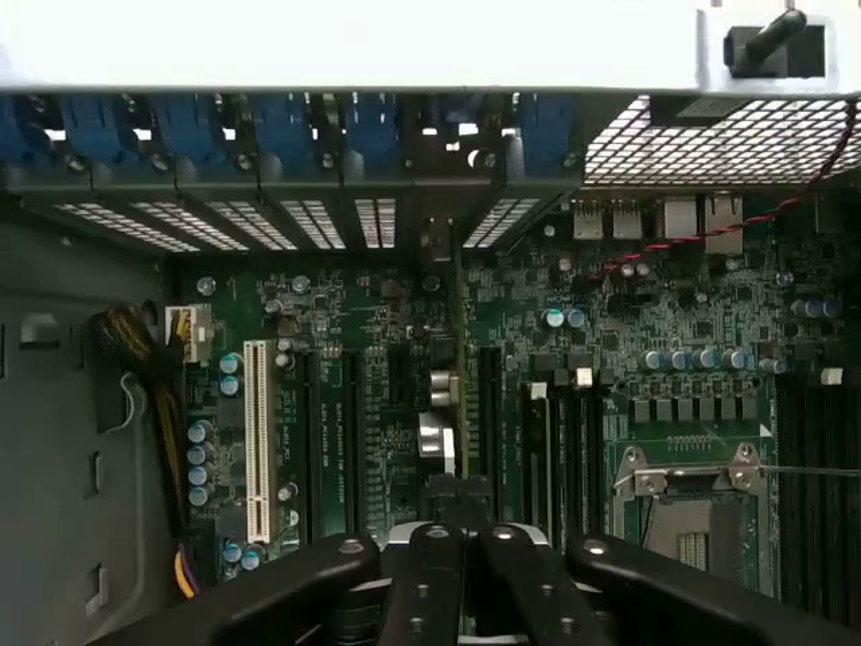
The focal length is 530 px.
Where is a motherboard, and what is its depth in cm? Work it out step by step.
Position in the image: (611, 396)
Endpoints: (186, 383), (776, 396)
Size in pixels = sqrt((776 - 186)^2 + (396 - 383)^2) = 590 px
Real size: about 27.7 cm
Depth = focal length * real size / size in pixels = 530 * 27.7 / 590 = 24.9 cm
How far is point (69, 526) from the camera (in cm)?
16.2
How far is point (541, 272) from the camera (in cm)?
24.6
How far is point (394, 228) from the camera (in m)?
0.19
